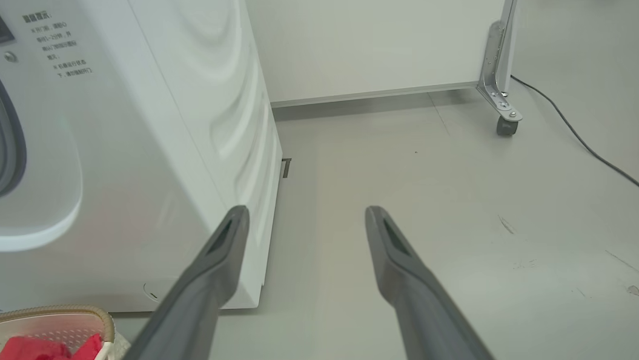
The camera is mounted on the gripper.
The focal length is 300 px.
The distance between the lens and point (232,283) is 8.5 centimetres.
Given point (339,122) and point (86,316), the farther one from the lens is point (339,122).
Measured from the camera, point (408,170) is 74.0 centimetres away.
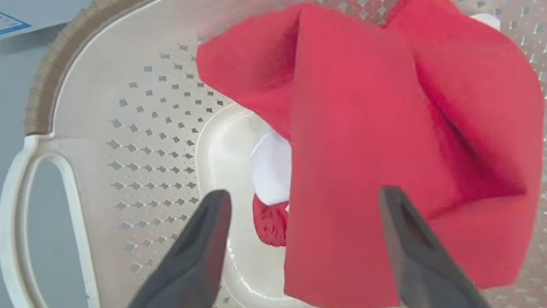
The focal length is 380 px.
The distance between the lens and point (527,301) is 19.1 centimetres.
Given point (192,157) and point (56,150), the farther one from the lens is point (192,157).
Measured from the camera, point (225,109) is 26.3 centimetres away.
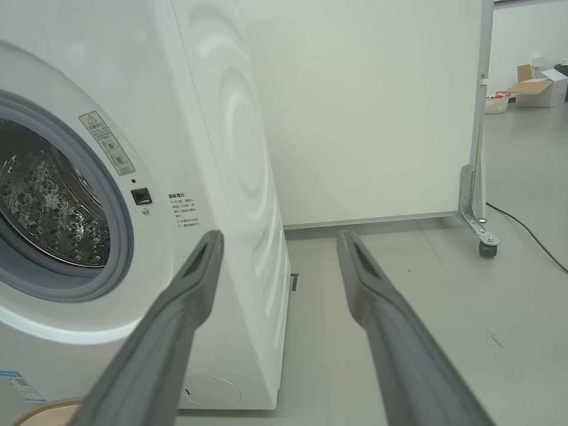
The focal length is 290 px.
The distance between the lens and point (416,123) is 87.3 centimetres.
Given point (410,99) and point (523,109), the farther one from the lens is point (523,109).
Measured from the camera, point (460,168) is 91.7 centimetres away.
